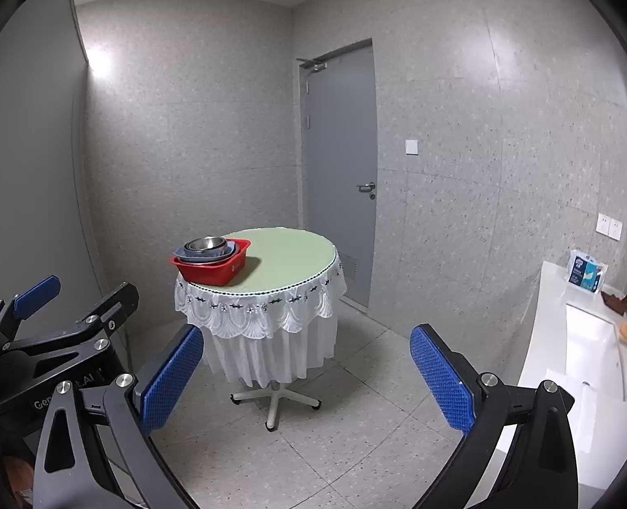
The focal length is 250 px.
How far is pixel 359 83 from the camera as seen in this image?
1430 millimetres

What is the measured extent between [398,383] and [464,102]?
1.55 meters

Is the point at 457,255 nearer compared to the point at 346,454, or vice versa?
the point at 346,454

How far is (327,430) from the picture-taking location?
1.00 m

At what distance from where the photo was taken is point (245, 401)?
1151mm

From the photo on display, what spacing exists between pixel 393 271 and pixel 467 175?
2.577 feet

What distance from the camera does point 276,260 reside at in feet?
2.72

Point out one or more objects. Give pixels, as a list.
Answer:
- blue-and-white packet [585,274]
- white sink counter [590,351]

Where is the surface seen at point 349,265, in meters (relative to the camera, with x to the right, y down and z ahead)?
(0.281, 0.088, 1.986)

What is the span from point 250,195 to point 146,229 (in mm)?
861

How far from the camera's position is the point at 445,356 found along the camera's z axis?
0.09 m

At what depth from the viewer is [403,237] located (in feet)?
4.87

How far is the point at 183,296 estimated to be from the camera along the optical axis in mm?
702

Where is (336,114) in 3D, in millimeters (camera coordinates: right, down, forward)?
(180, -1045, 1686)

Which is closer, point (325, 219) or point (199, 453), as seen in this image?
point (199, 453)

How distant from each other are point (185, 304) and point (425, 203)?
126.4 cm

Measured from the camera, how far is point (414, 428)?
3.160 ft

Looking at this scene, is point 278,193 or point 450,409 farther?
point 278,193
